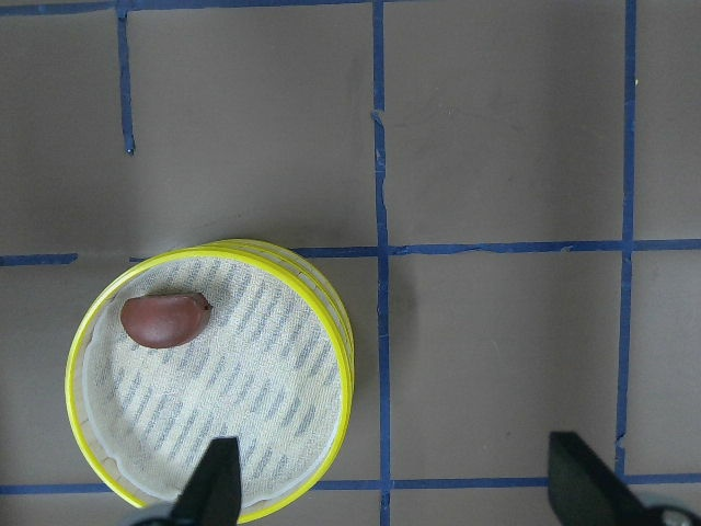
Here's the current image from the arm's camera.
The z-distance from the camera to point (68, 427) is 522 millimetres.
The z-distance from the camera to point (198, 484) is 120 millimetres.
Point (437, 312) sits 501 millimetres from the camera.
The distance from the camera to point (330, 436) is 414 millimetres.
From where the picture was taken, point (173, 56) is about 483 millimetres away.
